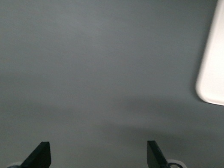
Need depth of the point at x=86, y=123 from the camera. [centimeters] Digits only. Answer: 38.0
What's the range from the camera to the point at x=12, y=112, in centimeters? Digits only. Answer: 39.6
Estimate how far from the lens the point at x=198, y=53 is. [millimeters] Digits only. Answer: 337
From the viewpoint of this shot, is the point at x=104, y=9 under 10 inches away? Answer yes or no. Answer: no
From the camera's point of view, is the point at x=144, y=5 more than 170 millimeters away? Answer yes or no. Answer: yes
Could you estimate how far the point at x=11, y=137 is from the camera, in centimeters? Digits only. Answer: 40.5
